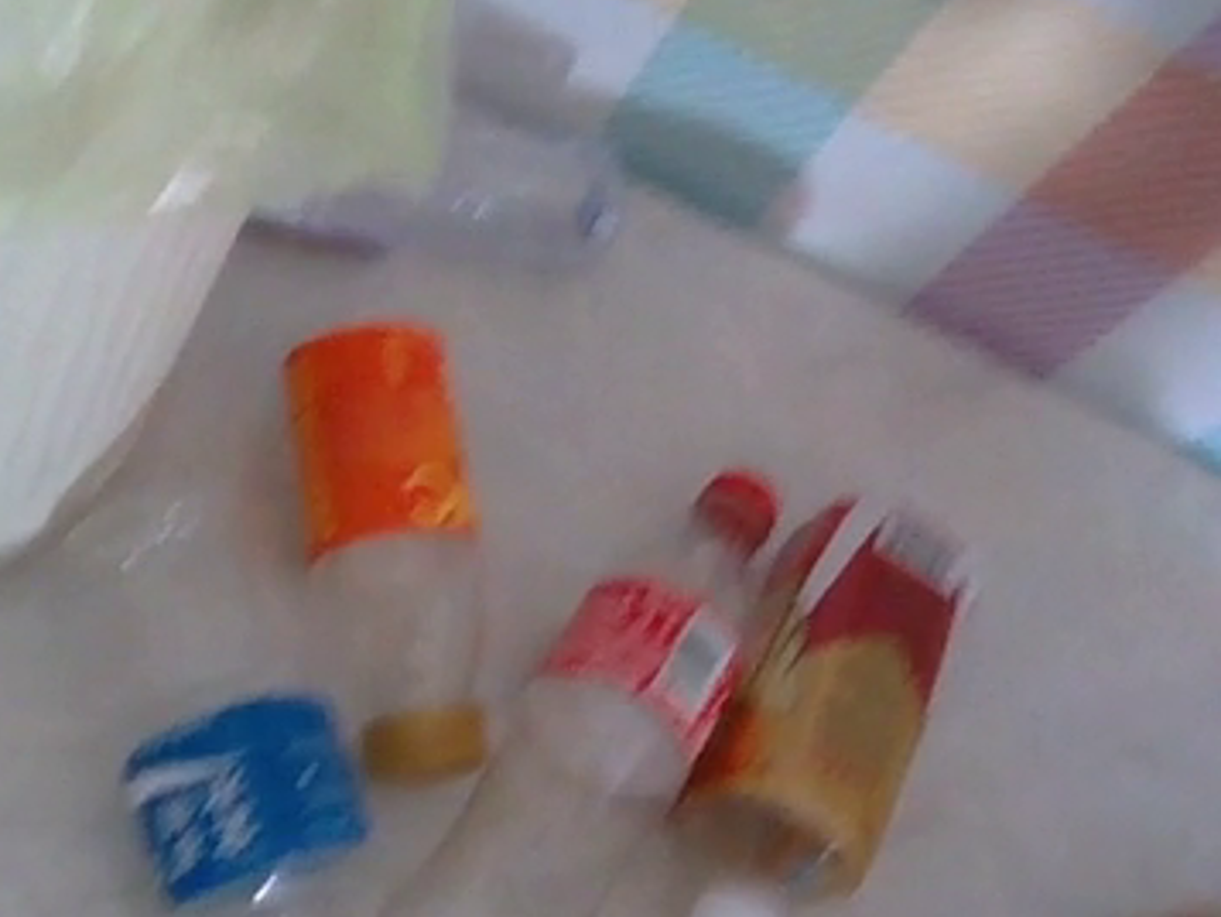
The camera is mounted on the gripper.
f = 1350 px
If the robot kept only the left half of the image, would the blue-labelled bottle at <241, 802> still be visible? yes
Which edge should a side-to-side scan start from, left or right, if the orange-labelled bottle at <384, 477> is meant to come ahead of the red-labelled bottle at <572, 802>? left
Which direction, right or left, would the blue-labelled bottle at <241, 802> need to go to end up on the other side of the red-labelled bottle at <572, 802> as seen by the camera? right
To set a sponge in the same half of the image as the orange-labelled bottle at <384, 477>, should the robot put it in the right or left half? left
